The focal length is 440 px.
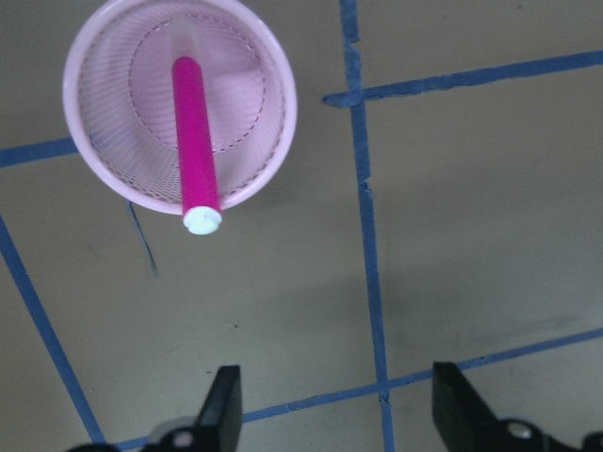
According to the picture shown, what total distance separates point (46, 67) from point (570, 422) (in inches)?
21.24

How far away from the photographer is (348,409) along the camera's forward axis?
384 mm

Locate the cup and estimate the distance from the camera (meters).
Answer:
(243, 113), 0.266 meters

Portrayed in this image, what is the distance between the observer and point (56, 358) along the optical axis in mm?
320

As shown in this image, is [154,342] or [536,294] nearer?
[154,342]

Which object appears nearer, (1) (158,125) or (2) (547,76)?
(1) (158,125)

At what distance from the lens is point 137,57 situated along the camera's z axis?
0.243 metres

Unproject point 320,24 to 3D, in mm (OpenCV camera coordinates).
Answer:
(10, -120, 259)

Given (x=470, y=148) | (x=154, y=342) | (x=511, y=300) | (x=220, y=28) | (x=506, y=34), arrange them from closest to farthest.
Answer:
(x=220, y=28), (x=506, y=34), (x=470, y=148), (x=154, y=342), (x=511, y=300)

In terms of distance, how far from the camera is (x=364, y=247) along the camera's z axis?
324 millimetres

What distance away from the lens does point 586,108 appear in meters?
0.308

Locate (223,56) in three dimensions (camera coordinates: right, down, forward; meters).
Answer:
(-0.046, -0.097, 0.251)

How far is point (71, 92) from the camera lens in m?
0.165

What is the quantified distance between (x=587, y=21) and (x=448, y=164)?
0.125 meters

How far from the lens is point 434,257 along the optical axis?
337mm

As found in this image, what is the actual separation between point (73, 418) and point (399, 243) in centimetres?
28.9

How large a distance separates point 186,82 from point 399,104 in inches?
5.60

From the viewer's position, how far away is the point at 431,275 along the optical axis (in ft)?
1.125
